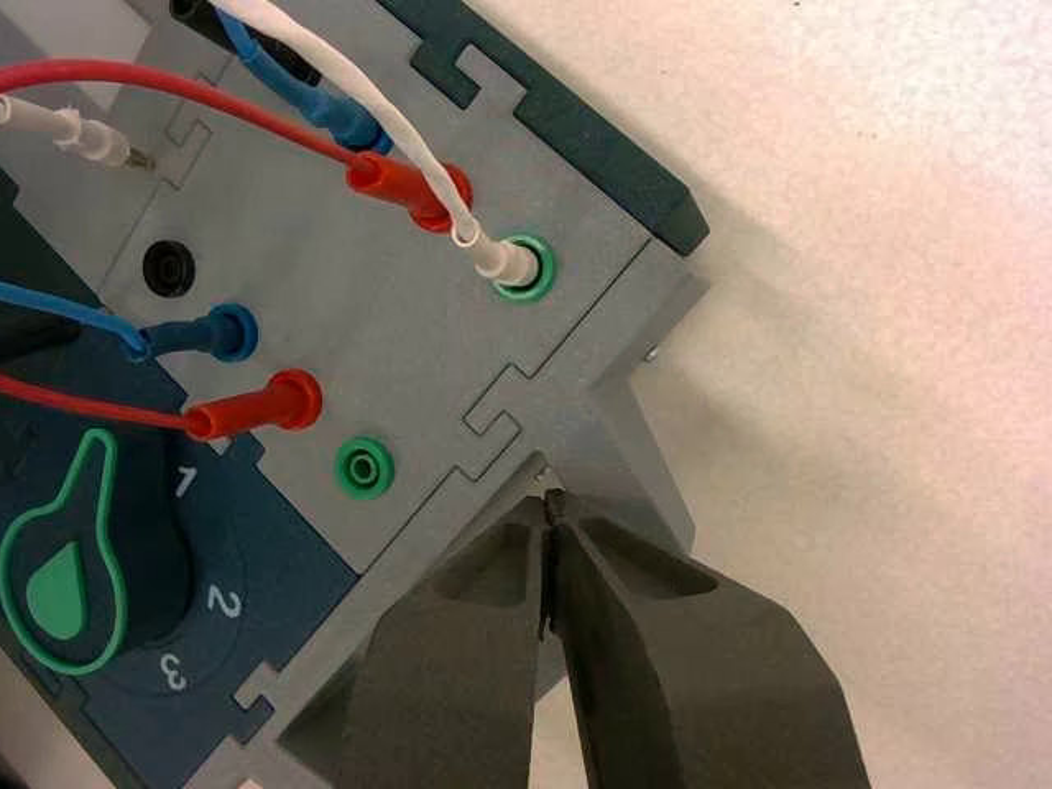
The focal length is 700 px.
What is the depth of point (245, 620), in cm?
18.6
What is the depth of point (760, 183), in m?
0.215
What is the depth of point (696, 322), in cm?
22.4
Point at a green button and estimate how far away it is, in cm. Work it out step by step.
Location: (55, 590)
Edge pixels: (55, 554), (55, 638)
Apparent span = 638 - 554 = 84 px
True span: about 2.2 cm
Distance = focal length * true span / apparent span = 700 * 2.2 / 84 = 18.3 cm
